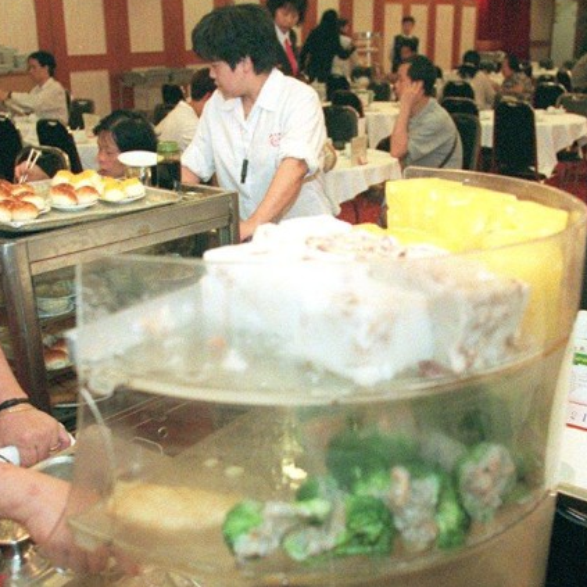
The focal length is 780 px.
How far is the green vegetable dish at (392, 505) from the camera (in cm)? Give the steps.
Edges: (229, 511), (525, 485)
Physical size ~ 29.3 cm
Size in the image = sqrt((525 - 229)**2 + (511 - 485)**2) = 297 px
Depth = focal length * physical size / size in the image = 780 * 29.3 / 297 = 76.9 cm
